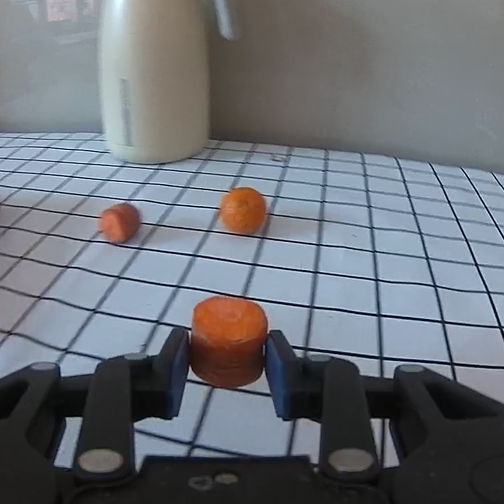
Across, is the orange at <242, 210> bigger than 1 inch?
Yes.
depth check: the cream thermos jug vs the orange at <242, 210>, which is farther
cream thermos jug
